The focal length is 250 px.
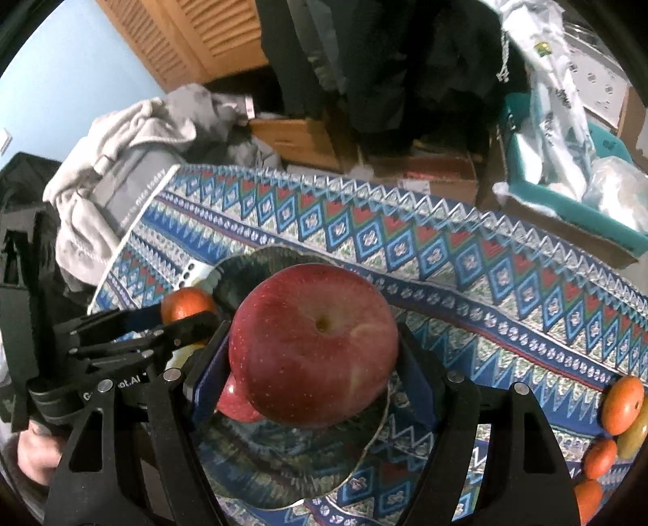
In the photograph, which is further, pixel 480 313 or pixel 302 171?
pixel 302 171

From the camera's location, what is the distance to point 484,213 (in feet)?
0.646

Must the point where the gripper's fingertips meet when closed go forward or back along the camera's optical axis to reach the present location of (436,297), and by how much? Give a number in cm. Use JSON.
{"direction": "forward", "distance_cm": 6.0}

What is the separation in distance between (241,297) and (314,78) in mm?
429

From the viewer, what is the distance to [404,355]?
8.8 cm

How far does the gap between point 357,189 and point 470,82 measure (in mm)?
308

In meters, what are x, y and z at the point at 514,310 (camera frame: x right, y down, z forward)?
(0.174, 0.042, 0.161)

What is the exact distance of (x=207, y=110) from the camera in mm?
582

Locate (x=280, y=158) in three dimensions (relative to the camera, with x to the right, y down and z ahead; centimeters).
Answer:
(-11.9, -37.6, 84.6)

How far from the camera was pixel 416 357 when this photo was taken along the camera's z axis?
8.1cm

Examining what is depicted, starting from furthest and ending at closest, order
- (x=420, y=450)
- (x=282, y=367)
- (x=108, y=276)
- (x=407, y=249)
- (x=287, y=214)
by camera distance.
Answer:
1. (x=108, y=276)
2. (x=287, y=214)
3. (x=407, y=249)
4. (x=420, y=450)
5. (x=282, y=367)

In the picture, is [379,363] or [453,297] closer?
[379,363]

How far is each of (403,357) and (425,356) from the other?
11 mm

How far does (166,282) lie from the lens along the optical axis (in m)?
0.343

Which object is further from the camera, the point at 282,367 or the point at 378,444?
the point at 378,444

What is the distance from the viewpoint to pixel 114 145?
0.348 m

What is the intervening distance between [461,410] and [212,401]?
81 mm

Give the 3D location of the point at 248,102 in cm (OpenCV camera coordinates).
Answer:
(-23.0, -56.7, 73.5)

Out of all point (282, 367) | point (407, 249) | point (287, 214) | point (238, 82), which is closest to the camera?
point (282, 367)

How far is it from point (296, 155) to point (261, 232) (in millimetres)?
586

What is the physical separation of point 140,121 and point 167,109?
9.6cm

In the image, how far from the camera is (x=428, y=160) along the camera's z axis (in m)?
0.560

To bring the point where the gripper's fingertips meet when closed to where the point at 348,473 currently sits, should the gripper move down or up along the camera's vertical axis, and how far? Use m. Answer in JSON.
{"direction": "down", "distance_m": 0.132}

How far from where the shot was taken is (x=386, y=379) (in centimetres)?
8.7

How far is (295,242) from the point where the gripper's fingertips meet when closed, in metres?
0.171

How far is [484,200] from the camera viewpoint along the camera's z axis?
39.6cm

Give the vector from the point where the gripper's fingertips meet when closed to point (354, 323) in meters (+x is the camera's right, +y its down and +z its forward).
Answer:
(0.014, -0.015, -0.043)
